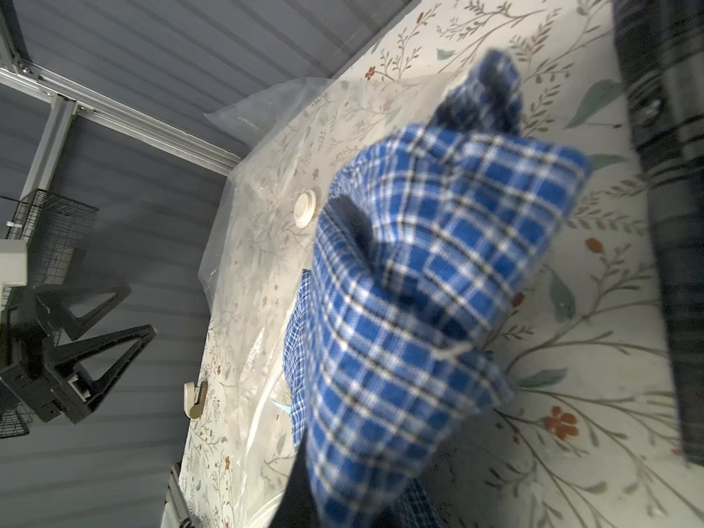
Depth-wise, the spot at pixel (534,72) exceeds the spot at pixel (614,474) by 7.5 centimeters.
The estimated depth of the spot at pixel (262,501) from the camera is 37.6 centimeters.
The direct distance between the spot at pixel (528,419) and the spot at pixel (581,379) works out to 3.8 centimeters.
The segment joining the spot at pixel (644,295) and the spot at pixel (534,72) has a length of 16.9 centimeters.
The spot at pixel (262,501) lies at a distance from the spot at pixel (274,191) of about 46.3 centimeters.
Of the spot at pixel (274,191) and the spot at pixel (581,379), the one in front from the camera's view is the spot at pixel (581,379).
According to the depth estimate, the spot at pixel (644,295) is 16.3 centimeters from the camera.
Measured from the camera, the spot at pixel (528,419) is 18.8 centimeters away.
